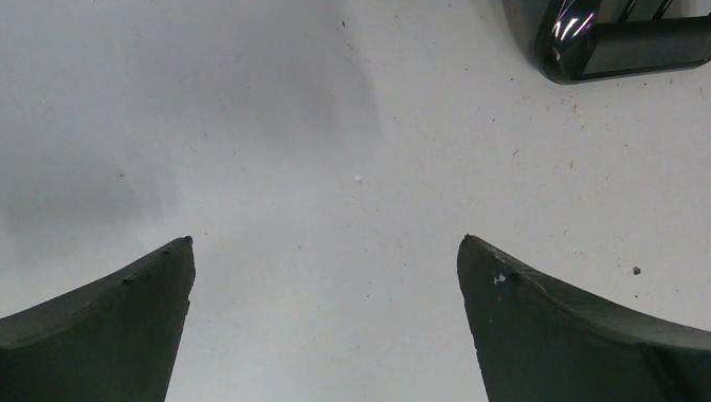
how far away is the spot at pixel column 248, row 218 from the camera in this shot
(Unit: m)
0.172 metres
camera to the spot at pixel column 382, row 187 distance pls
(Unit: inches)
7.6 inches
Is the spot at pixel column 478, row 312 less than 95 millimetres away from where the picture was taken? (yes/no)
no
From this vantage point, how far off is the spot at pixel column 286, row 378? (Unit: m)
0.181 metres
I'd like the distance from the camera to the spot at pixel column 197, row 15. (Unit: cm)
16.1 centimetres
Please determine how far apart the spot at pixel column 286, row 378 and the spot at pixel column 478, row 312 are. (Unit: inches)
3.5 inches
